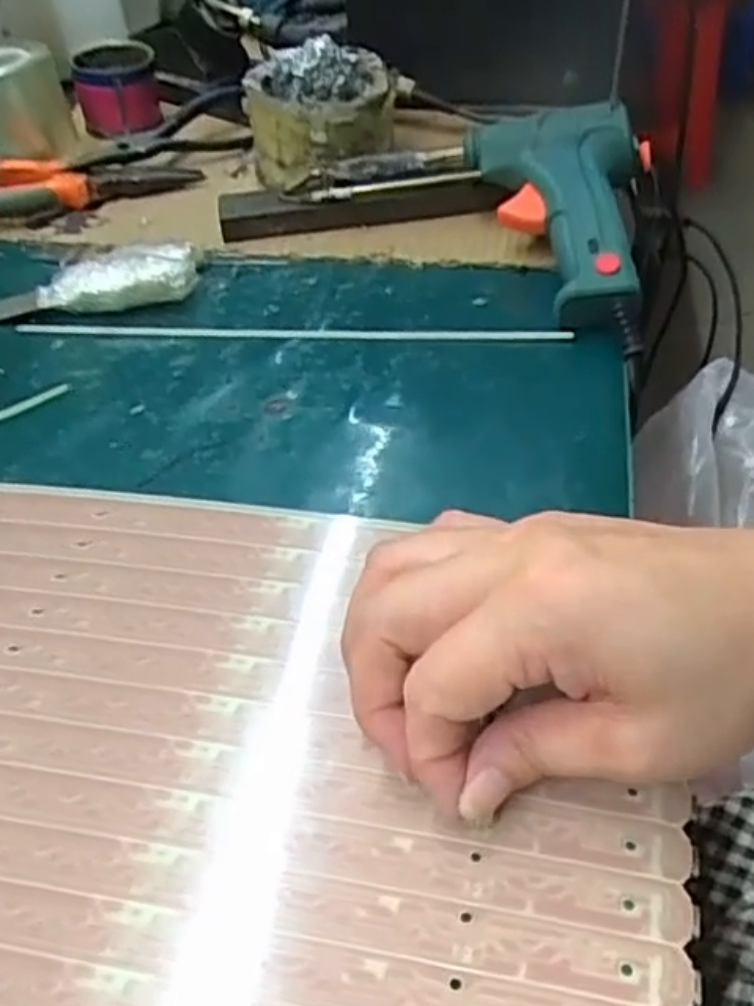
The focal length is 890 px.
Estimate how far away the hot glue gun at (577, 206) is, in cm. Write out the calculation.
Edge pixels: (561, 107), (561, 326)
True size: about 11.3 cm
Apparent size = 326 - 107 = 219 px
Depth = focal length * true size / apparent size = 890 * 11.3 / 219 = 45.9 cm
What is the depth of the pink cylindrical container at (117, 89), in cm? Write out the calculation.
Edge pixels: (114, 40), (114, 138)
True size: about 6.8 cm
Apparent size = 138 - 40 = 98 px
Depth = focal length * true size / apparent size = 890 * 6.8 / 98 = 61.8 cm
